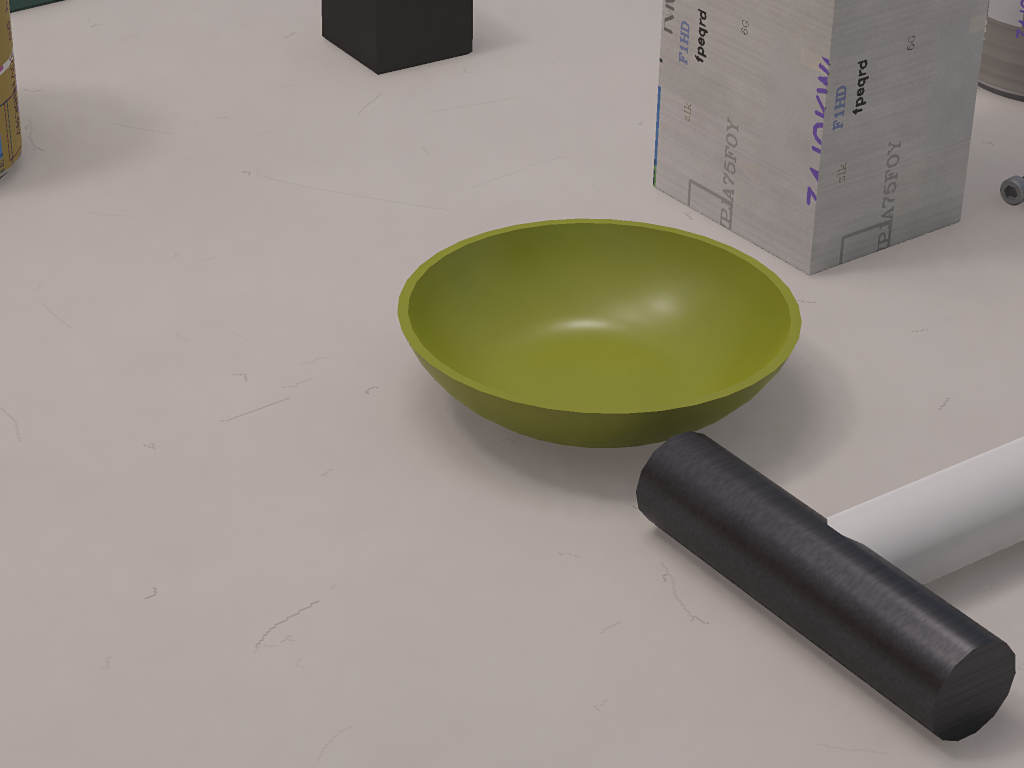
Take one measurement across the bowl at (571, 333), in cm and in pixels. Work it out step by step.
Actual size ~ 11.0 cm
Opposite edges: (403, 333), (799, 333)
Size in the image = 799 - 403 = 396 px
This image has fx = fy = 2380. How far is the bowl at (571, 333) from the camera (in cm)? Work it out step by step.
Depth = focal length * actual size / size in the image = 2380 * 11.0 / 396 = 66.1 cm
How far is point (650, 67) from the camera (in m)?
0.896
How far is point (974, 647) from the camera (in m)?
0.543
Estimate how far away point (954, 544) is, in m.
0.596
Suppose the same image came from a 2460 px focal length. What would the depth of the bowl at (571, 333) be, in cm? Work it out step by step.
Depth = focal length * actual size / size in the image = 2460 * 11.0 / 396 = 68.3 cm
